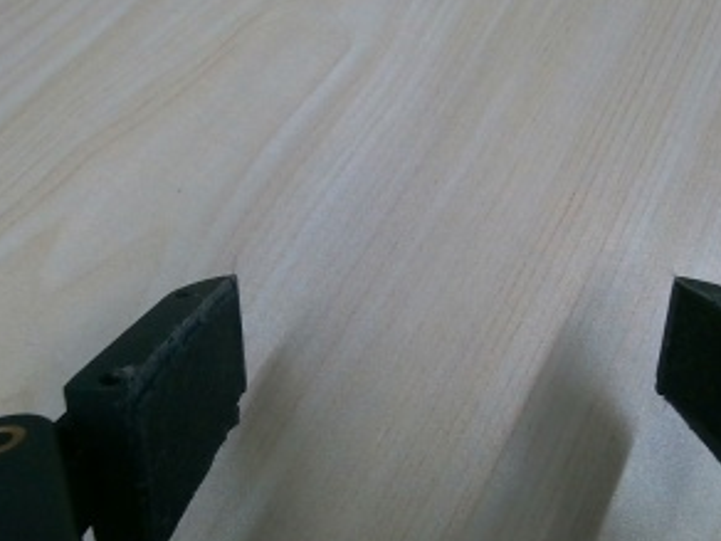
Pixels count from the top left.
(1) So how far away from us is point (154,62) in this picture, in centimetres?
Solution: 14.7 centimetres or so.
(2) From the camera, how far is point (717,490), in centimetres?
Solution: Around 10.1 centimetres.
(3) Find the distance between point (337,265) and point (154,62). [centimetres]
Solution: They're about 7.7 centimetres apart.
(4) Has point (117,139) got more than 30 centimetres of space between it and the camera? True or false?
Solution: false
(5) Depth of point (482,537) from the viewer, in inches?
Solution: Maybe 3.9 inches.
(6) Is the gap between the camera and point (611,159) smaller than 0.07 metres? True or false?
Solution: false
